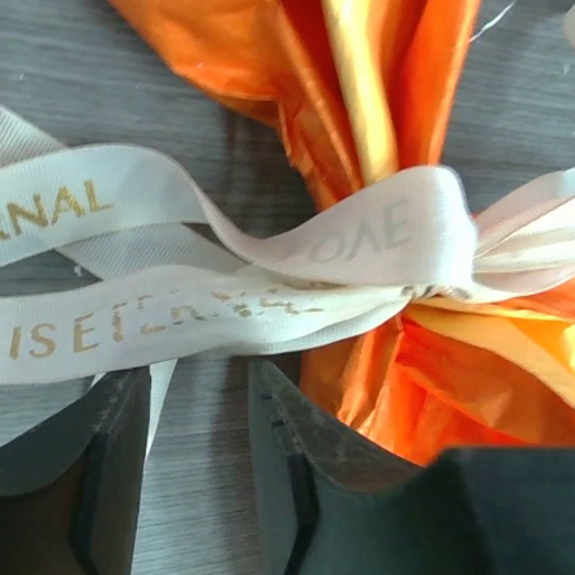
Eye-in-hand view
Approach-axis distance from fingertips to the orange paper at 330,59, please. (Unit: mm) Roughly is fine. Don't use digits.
Twenty-eight millimetres
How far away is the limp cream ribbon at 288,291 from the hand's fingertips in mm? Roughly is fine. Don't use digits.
Thirty-six millimetres
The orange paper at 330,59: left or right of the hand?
Right
